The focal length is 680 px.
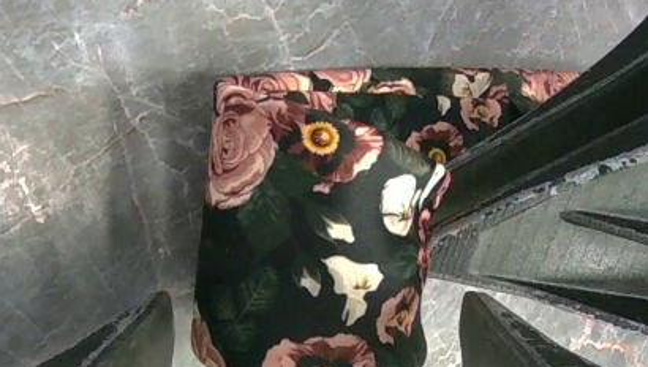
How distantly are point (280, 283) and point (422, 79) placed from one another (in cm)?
9.2

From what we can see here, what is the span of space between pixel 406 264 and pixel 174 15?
75 millimetres

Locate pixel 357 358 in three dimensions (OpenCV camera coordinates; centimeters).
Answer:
(0.7, 3.5, 13.5)

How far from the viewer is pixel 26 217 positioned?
0.438ft

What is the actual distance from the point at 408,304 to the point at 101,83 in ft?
0.256

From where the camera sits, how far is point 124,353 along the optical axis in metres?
0.109

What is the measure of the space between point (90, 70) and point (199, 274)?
48 mm

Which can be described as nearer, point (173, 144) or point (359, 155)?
point (359, 155)

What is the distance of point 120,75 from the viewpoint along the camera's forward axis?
0.145 meters

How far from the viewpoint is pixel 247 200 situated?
0.440 ft

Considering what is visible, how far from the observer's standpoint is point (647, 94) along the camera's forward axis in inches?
6.67

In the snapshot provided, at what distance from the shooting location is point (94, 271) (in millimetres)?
143

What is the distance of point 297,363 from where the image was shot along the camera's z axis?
0.134m

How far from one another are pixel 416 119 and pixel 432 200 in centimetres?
5.6

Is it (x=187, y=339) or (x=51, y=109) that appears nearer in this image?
(x=51, y=109)

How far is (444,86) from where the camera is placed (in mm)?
205

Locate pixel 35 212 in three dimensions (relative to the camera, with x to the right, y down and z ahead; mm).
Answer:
(-57, 6, 135)

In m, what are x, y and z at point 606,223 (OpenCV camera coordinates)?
(0.066, 0.010, 0.158)

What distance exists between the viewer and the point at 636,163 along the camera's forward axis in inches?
5.76

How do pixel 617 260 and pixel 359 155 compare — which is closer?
pixel 359 155
